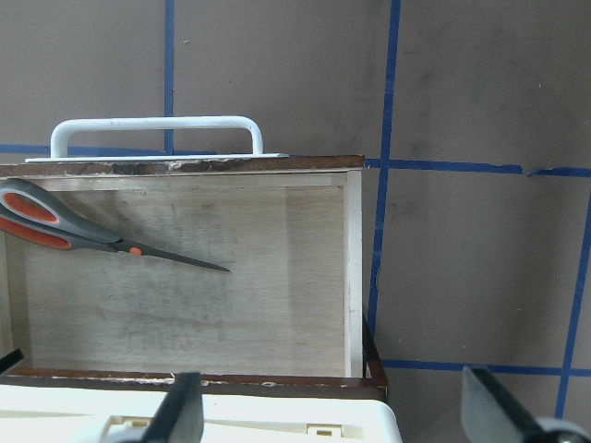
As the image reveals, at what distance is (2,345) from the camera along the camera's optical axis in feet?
1.221

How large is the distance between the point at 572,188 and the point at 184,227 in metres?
0.415

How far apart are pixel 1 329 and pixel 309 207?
29.0 cm

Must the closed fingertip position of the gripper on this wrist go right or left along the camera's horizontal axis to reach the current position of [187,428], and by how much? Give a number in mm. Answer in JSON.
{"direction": "left", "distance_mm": 45}

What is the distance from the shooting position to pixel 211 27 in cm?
45.6

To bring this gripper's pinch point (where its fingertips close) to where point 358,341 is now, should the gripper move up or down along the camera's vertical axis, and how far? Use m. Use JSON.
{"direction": "down", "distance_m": 0.032}

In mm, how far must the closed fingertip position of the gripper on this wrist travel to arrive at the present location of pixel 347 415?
138

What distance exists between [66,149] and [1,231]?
4.09 inches

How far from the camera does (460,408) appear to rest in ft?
1.692

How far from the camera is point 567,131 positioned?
46.1cm

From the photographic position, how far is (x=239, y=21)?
454 millimetres

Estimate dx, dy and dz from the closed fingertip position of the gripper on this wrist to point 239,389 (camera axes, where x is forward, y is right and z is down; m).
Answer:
(0.134, -0.051, 0.056)

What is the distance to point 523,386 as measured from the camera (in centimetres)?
50.9

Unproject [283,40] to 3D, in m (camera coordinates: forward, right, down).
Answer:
(0.456, -0.014, -0.195)

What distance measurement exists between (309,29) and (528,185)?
11.51 inches

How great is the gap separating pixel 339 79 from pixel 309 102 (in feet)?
0.130

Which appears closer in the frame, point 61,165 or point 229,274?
point 61,165

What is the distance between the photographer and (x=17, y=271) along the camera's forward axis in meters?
0.375

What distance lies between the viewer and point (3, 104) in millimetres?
476

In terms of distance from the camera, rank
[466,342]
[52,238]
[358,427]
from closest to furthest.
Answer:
[358,427], [52,238], [466,342]

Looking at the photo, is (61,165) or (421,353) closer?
(61,165)

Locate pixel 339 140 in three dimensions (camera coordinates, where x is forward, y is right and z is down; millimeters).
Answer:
(470, 47, -91)

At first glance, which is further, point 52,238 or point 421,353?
point 421,353

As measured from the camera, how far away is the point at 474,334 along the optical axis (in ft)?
1.641

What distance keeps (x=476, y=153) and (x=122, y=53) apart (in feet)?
1.309

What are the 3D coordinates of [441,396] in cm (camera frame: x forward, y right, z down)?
(51.4, 17.4, 20.8)

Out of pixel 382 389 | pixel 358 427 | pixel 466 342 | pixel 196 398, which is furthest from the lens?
pixel 466 342
